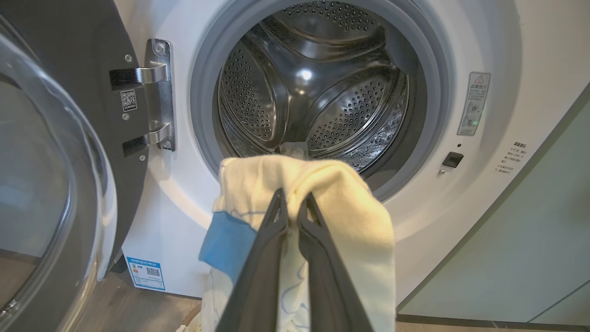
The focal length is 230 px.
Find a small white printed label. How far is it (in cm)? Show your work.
Position in the image: (478, 86)
Edge pixels: (467, 135), (481, 73)
Apparent size = √((481 − 467)² + (135 − 73)²) = 64 px
Actual size ≈ 8.2 cm
Depth = focal length × actual size ÷ apparent size = 230 × 8.2 ÷ 64 = 29.5 cm
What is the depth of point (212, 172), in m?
0.35
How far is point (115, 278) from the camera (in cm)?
52.4
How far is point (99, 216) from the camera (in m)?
0.17
